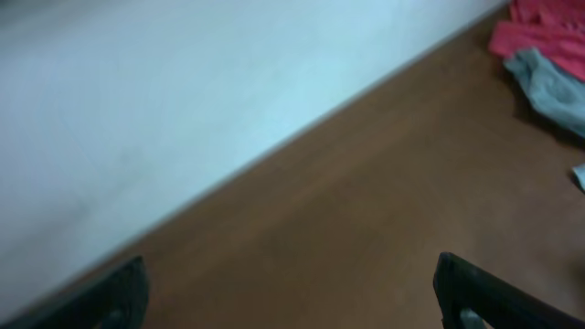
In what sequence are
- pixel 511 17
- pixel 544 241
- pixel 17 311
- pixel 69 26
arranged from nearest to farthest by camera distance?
pixel 69 26 → pixel 544 241 → pixel 17 311 → pixel 511 17

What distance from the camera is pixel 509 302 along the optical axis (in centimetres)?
6.4

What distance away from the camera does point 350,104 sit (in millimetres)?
658

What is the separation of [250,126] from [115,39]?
25.0 centimetres

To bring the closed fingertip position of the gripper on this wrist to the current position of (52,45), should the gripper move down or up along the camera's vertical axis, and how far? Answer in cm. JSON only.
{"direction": "up", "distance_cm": 16.5}

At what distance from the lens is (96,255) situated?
540 mm

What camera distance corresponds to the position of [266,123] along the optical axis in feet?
1.853

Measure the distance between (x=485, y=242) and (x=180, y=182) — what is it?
0.509m

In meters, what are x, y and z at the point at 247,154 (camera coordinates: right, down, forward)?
(-0.092, -0.020, 0.588)

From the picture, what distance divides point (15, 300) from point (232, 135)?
0.466m

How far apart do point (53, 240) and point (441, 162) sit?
0.666 m

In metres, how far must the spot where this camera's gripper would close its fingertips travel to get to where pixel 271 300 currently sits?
0.404

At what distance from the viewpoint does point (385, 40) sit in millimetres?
596

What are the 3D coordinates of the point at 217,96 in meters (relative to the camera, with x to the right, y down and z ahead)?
(-0.122, -0.109, 0.472)

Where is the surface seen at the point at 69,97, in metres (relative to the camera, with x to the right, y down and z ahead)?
(-0.277, -0.083, 0.363)

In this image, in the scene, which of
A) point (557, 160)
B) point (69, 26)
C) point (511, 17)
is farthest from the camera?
point (511, 17)

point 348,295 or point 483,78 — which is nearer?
point 348,295

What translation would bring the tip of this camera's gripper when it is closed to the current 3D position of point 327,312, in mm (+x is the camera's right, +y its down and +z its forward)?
(50, 181, 336)

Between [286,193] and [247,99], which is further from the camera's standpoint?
[286,193]

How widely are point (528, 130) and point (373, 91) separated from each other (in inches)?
11.74

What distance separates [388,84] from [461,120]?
0.575ft

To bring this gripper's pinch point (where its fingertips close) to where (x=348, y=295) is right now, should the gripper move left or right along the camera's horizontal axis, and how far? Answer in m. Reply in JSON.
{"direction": "right", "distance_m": 0.082}

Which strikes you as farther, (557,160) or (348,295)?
(557,160)

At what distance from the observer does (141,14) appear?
34.8cm

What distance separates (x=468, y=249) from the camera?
1.430 ft

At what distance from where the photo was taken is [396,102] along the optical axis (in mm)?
633

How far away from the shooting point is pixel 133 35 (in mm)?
358
